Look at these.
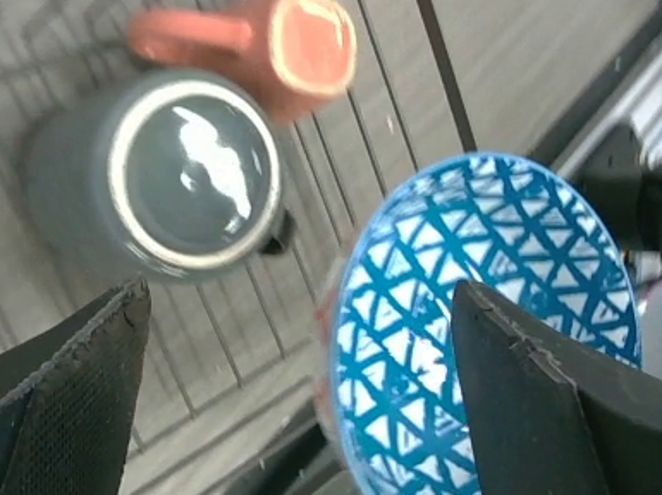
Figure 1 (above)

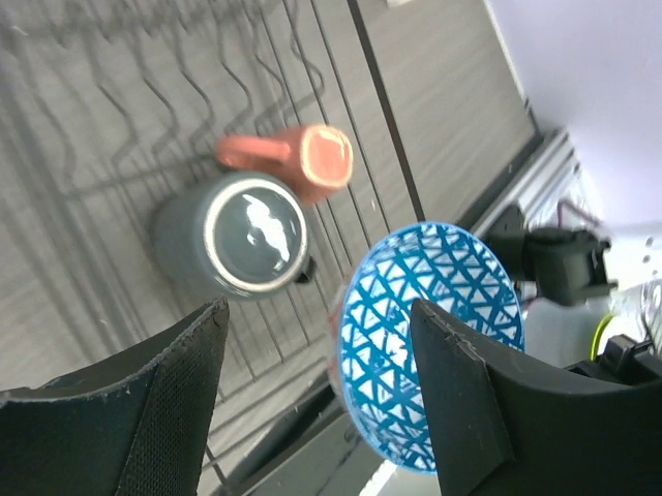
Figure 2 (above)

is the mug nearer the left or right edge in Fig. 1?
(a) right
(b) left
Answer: b
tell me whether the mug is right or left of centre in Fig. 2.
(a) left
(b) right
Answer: a
